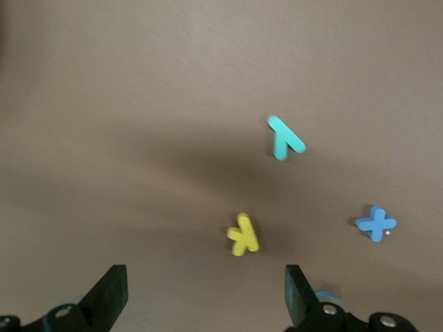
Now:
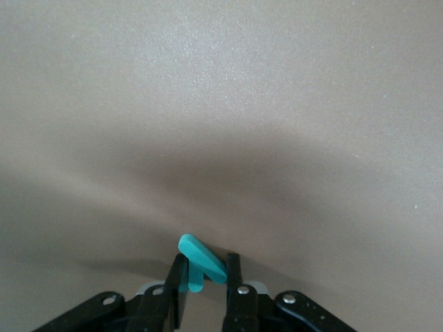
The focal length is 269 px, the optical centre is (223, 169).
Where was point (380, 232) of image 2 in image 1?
[420, 108]
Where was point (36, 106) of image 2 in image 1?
[162, 23]
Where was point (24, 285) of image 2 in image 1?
[150, 167]
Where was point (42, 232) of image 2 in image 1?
[164, 124]
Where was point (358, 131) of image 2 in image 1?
[405, 26]
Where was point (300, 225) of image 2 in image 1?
[358, 107]
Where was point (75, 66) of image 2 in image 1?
out of view
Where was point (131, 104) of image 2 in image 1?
[233, 16]
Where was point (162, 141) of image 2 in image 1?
[255, 44]
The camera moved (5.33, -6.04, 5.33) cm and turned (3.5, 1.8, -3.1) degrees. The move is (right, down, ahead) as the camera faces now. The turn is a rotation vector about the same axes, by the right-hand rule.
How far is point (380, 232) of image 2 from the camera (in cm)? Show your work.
Match in image 1: (420, 108)
Lens distortion: small
Corrected for the turn = (420, 108) rotated by (-3.5, -1.8, 3.1) degrees = (408, 136)
Parallax in y = 136 - 232 = -96 px
Pixels from centre = 136 - 169 = -33 px
Depth = (focal length * move down - pixels from centre * move ahead) / parallax = (269 * (-6.04) - (-33) * 5.33) / (-96) = (-1624.76 - (-175.89)) / (-96) = -1448.87 / (-96) = 15.1 cm
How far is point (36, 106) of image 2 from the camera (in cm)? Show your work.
Match in image 1: (162, 23)
Lens distortion: small
Corrected for the turn = (162, 23) rotated by (-3.5, -1.8, 3.1) degrees = (162, 39)
Parallax in x = 162 - 36 = 126 px
Pixels from centre = 162 - 223 = -61 px
Depth = (focal length * move right - pixels from centre * move ahead) / parallax = (269 * 5.33 - (-61) * 5.33) / 126 = (1433.77 - (-325.13)) / 126 = 1758.9 / 126 = 14.0 cm
